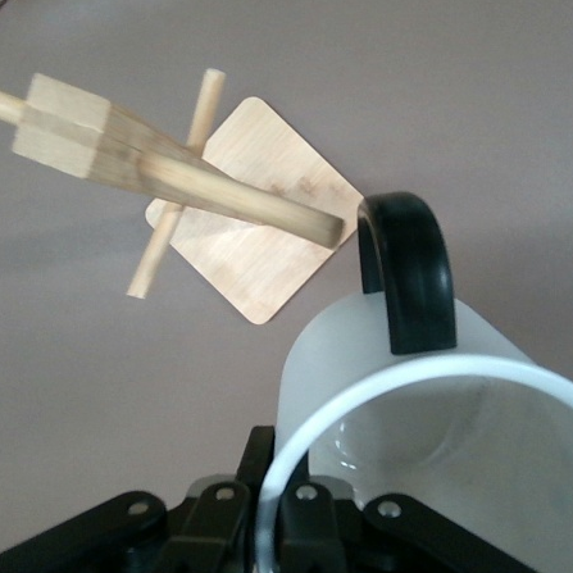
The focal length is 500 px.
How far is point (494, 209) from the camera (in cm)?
46.4
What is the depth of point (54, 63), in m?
0.48
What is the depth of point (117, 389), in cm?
50.2
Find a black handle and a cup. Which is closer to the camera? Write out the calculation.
Black handle: at (403, 254), depth ~ 11.1 cm
Cup: at (451, 421), depth ~ 19.3 cm
Compare the depths: 11.1 < 19.3
Closer: black handle
